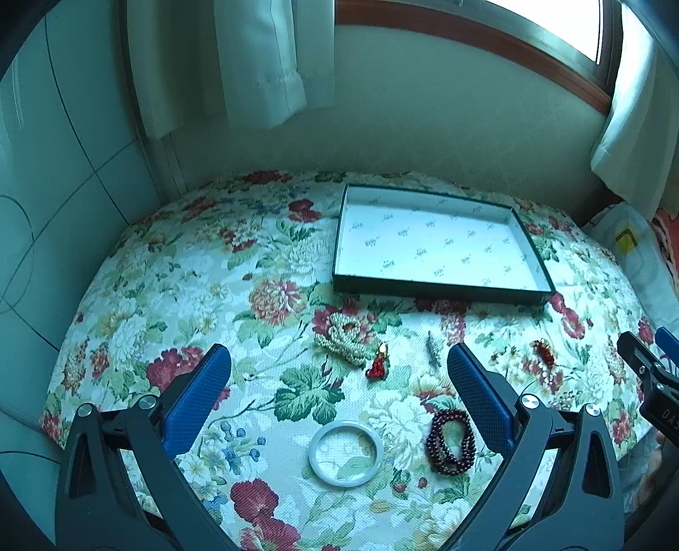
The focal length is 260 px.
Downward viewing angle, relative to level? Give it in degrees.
50°
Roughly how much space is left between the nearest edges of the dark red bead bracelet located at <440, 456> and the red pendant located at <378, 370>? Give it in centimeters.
7 centimetres
